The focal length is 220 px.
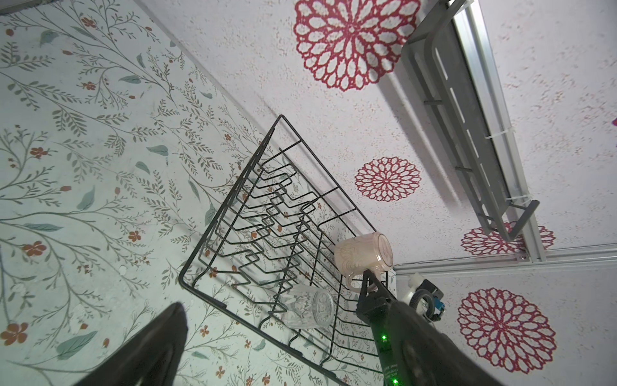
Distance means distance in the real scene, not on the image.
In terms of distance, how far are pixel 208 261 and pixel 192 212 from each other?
82 millimetres

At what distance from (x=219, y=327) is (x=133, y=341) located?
12.61 inches

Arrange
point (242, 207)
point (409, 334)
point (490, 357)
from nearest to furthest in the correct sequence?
1. point (409, 334)
2. point (242, 207)
3. point (490, 357)

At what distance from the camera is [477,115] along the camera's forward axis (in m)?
0.396

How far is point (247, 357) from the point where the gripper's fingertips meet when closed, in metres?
0.350

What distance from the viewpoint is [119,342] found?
262 mm

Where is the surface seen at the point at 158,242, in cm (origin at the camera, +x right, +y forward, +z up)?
(-19.5, 32.1, -7.1)

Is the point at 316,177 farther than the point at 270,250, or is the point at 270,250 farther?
the point at 316,177

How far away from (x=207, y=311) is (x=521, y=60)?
2.086 feet

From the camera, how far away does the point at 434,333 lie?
0.218ft

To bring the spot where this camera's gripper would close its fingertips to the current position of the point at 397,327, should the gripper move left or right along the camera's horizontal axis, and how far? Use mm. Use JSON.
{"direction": "right", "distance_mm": 43}

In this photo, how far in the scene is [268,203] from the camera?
0.493 meters

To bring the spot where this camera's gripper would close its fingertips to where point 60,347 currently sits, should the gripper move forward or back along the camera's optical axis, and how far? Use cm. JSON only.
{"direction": "forward", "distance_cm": 13.5}

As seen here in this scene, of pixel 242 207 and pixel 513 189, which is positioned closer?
pixel 242 207

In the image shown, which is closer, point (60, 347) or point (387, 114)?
point (60, 347)

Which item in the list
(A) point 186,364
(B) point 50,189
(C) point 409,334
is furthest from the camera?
(A) point 186,364

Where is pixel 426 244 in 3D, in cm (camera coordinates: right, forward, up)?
(49.6, 77.9, -18.0)

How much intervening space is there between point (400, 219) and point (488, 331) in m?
0.391

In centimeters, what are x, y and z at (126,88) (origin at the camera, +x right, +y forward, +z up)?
(-26.5, 35.0, 15.5)

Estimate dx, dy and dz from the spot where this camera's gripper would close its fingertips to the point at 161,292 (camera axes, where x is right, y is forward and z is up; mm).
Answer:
(-180, 211, -83)

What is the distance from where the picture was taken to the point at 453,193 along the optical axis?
58.8 cm

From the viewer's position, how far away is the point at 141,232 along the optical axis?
1.015 feet

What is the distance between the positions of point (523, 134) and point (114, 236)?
73.3 centimetres

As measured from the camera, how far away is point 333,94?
0.478m

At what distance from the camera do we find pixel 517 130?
1.408 ft

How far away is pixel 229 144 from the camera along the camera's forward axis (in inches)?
18.28

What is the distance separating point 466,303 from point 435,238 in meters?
0.220
